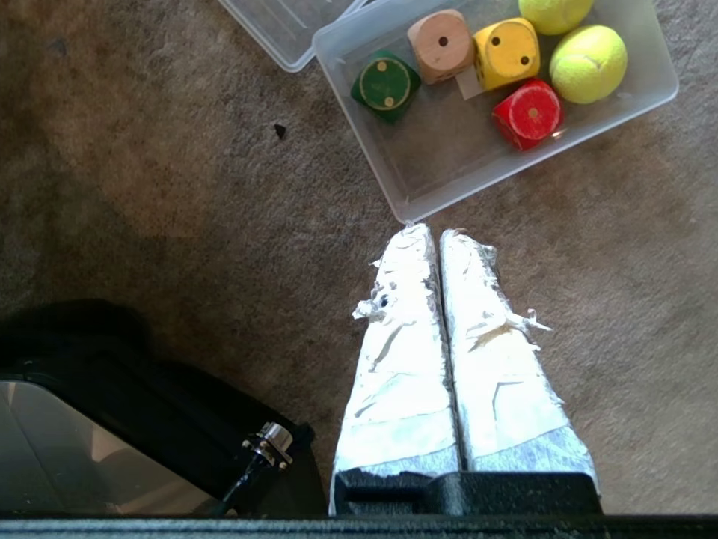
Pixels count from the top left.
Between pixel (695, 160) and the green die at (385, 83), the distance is 33.0 centimeters.
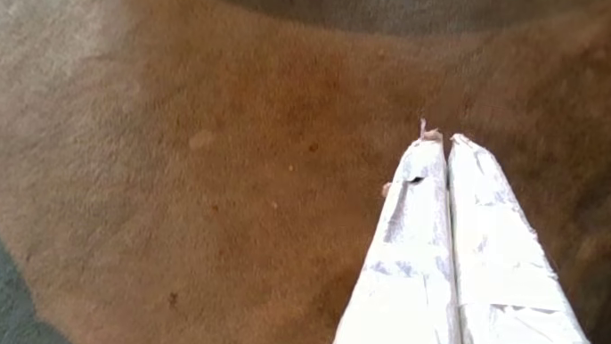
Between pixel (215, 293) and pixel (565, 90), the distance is 43.6 centimeters.
